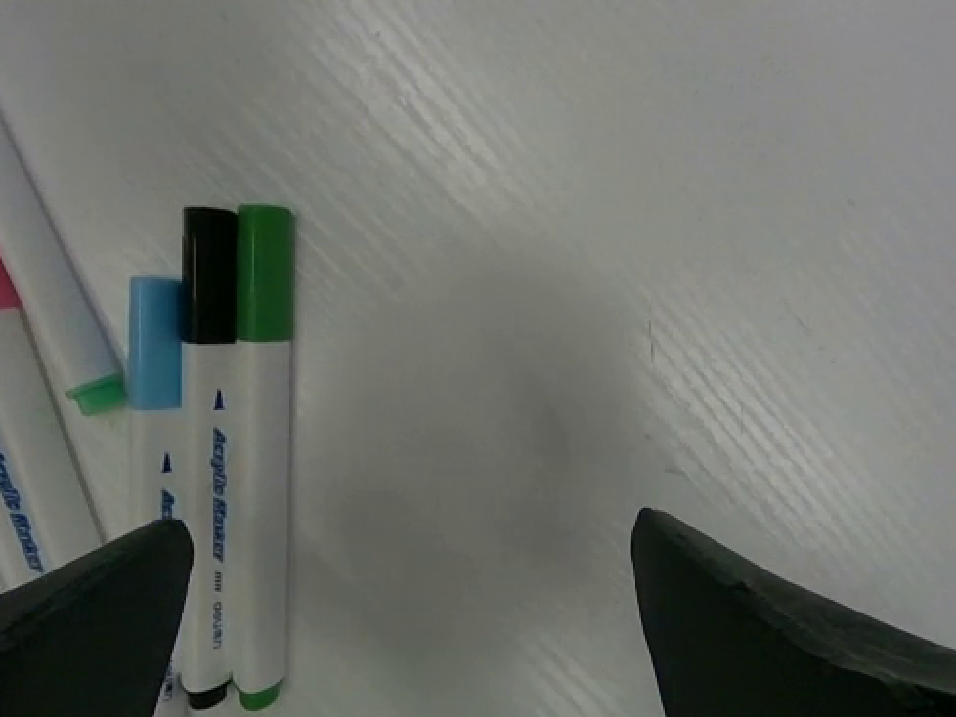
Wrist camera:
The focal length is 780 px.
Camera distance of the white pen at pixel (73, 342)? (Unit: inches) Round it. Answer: around 7 inches
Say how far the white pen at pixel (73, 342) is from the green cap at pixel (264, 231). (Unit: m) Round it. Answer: around 0.05 meters
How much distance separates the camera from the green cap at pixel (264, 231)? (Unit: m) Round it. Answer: around 0.17 meters
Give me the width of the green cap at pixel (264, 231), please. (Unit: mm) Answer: around 12 millimeters
